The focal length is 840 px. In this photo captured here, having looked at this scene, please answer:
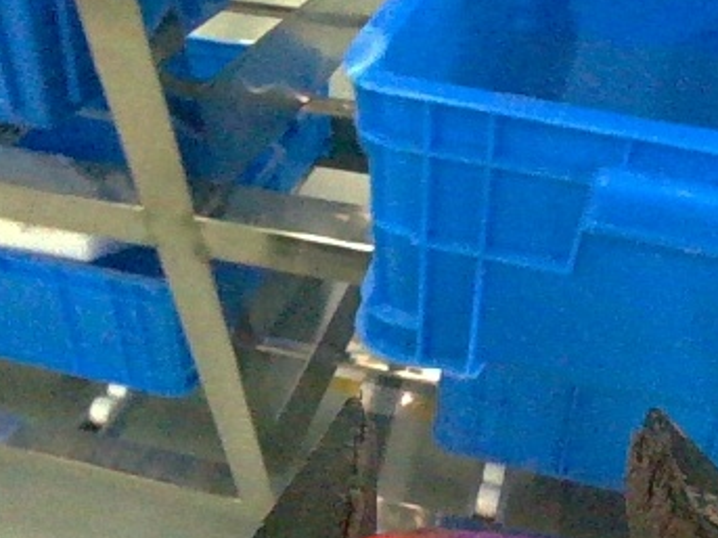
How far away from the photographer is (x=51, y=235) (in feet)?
2.967

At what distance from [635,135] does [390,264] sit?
0.139 m

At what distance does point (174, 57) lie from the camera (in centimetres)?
50.9

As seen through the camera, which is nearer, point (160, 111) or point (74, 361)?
point (160, 111)

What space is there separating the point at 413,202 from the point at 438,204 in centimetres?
1.2

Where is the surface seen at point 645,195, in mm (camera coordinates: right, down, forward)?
(106, -27, 303)

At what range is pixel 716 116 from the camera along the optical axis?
25.15 inches

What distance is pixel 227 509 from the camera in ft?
2.957

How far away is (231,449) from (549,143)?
0.559 meters

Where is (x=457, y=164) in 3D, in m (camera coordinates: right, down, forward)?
(0.040, -0.042, 0.338)

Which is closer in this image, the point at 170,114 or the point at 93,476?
the point at 170,114

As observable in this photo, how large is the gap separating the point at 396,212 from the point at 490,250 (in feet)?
0.147

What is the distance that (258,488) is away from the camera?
835 mm

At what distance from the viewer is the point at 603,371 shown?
38.4cm

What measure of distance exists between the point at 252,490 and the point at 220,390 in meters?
0.158

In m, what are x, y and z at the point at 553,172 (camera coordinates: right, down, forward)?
(0.076, -0.037, 0.320)

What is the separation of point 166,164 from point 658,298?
0.320 meters

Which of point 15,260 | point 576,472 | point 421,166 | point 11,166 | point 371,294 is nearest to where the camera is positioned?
point 421,166

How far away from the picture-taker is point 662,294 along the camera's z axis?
1.126 feet

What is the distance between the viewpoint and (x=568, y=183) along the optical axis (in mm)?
324

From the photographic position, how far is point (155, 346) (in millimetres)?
919

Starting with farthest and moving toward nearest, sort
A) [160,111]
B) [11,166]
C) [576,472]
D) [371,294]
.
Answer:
[576,472] → [11,166] → [160,111] → [371,294]

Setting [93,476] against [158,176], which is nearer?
[158,176]
